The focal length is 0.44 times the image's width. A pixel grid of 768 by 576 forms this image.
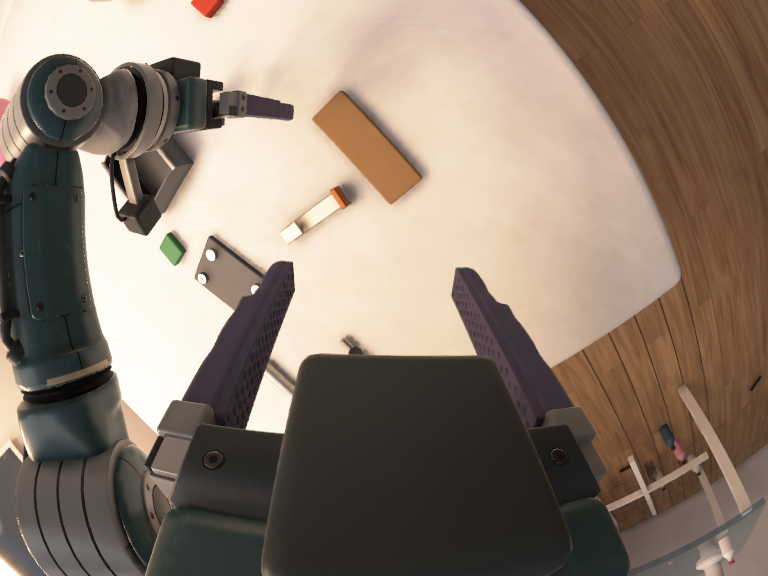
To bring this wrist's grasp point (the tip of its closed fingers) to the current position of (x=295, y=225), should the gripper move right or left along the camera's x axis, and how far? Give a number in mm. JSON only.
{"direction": "left", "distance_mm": 105}

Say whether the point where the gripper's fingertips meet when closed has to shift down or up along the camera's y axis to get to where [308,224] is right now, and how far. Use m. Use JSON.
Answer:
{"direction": "up", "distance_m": 0.076}

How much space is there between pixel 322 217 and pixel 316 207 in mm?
15

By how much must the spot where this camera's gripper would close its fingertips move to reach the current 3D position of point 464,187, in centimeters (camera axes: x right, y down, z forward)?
(9.7, -11.1, 19.8)

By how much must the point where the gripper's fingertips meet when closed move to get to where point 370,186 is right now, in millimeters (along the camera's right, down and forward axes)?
(-11, -116, 218)

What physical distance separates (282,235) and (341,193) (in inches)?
3.79

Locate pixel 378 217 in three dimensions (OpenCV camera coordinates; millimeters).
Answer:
(-7, -85, 402)

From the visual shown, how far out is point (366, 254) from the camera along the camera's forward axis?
427 millimetres

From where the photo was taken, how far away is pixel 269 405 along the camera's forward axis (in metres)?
0.602

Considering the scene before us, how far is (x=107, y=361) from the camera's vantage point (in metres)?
0.131

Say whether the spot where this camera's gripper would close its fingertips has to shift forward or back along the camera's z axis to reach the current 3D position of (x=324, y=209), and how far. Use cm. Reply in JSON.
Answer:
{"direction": "forward", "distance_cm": 23.3}

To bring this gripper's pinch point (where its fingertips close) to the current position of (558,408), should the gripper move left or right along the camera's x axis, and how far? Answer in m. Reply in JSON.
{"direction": "right", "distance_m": 0.053}

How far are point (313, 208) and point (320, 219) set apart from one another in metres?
0.016

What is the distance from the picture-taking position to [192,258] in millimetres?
484

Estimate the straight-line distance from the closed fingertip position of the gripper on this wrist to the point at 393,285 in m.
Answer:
0.271

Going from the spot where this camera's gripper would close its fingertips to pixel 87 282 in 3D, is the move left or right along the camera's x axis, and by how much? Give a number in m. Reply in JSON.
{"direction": "left", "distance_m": 0.149}

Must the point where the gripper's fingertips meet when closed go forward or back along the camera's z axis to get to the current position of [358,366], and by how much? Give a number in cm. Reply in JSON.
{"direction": "back", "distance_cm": 12.1}

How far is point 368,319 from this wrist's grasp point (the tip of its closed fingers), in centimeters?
30.5

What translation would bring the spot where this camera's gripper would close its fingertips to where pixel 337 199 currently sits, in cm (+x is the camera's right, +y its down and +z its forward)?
(-4.9, -9.8, 20.9)

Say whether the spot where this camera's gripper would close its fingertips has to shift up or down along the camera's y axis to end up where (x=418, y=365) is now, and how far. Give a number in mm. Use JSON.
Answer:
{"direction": "down", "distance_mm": 16}
